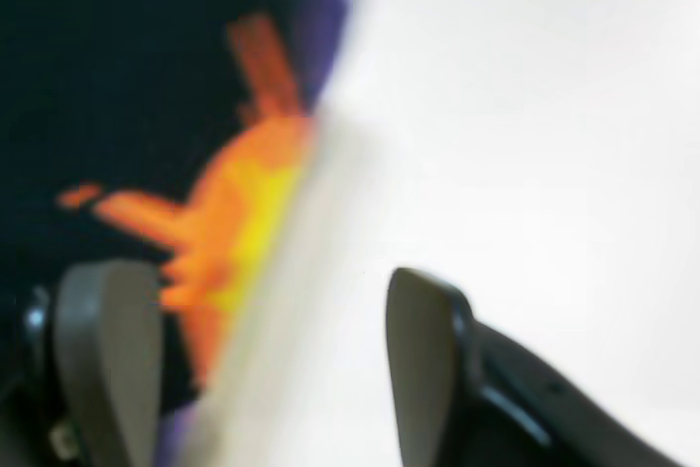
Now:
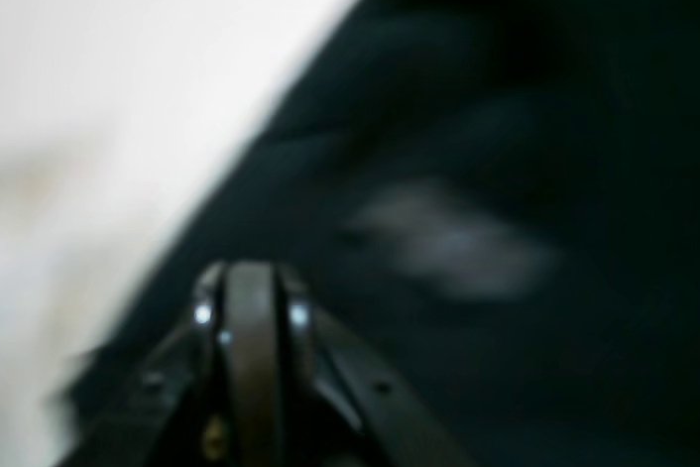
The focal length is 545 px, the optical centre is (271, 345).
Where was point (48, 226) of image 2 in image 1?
out of view
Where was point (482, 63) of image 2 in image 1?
out of view
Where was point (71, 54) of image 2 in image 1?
out of view
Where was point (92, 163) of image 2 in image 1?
out of view
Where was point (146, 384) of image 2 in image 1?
on the gripper
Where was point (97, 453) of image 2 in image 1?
on the gripper
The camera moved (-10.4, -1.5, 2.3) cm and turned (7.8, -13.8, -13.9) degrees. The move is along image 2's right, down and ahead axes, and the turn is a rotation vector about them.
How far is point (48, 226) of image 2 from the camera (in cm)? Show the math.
Match in image 1: out of view, so can't triangulate
Depth ≈ 23.3 cm
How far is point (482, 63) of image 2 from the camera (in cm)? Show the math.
Match in image 1: out of view, so can't triangulate
Depth ≈ 19.7 cm
